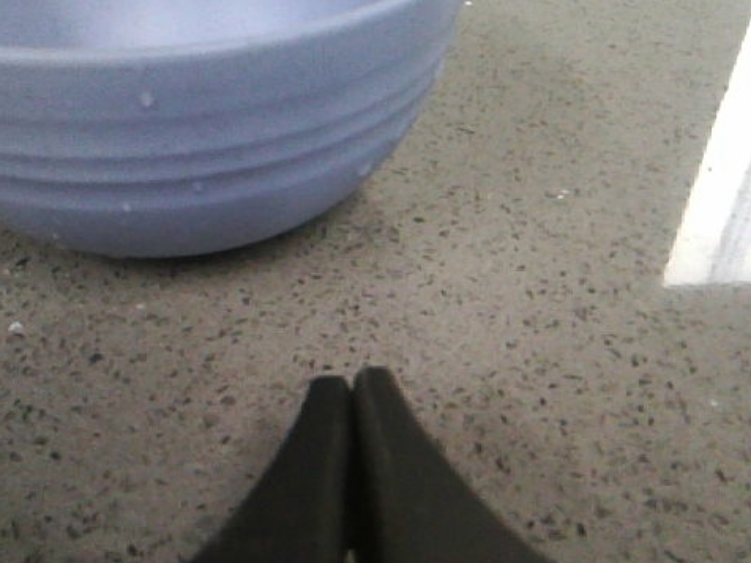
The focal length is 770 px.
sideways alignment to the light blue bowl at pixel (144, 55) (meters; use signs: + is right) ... -0.033
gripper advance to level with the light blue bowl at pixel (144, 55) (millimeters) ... 25
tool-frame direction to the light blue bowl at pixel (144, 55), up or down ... up
